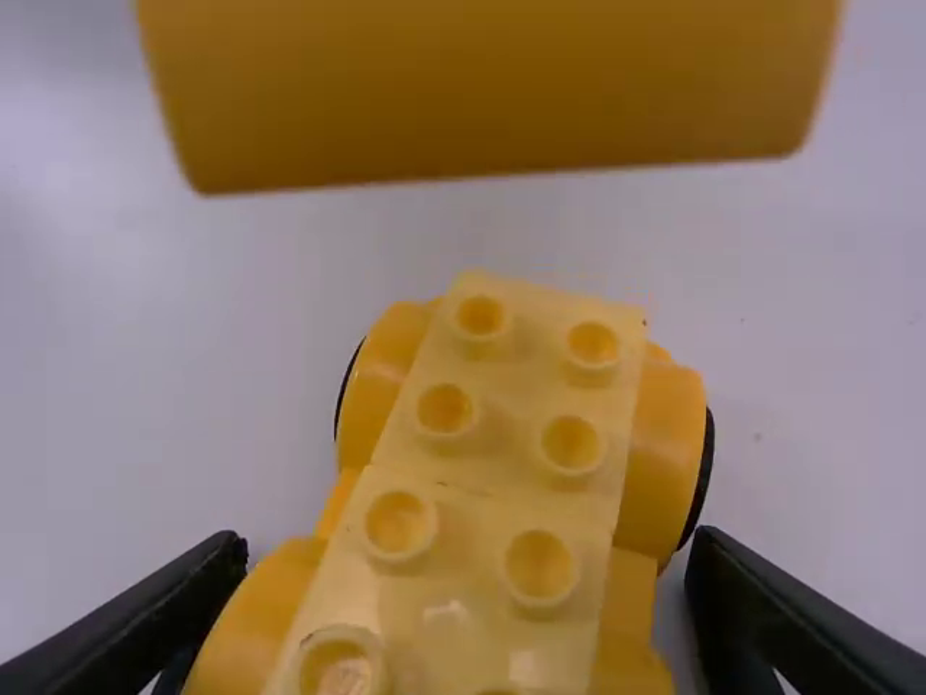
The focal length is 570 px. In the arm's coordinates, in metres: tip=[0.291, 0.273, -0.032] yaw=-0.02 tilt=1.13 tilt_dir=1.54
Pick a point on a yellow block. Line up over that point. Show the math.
Yellow block: at (287, 93)
Going straight down, the gripper lands at: (468, 562)
Error right in the picture: about -0.009 m
Error up in the picture: about -0.010 m (measured parallel to the ground, though from here the point appears above the landing spot)
Picture right, in the arm's axes = (cos(yaw), sin(yaw)) = (cos(-0.02), sin(-0.02)) = (1.000, -0.020)
Picture up, in the arm's axes = (-sin(yaw), cos(yaw)) = (0.020, 1.000)
Move = error right * picture right + error up * picture up = -0.009 * (1.000, -0.020) + (-0.010) * (0.020, 1.000) = (-0.009, -0.010) m
Target = tip + move = (0.291, 0.273) + (-0.009, -0.010) = (0.282, 0.263) m
Length of the move = sqrt((-0.009)^2 + (-0.010)^2) = 0.013 m
Lined up already (within 0.02 m)? 0.013 < 0.02, so yes
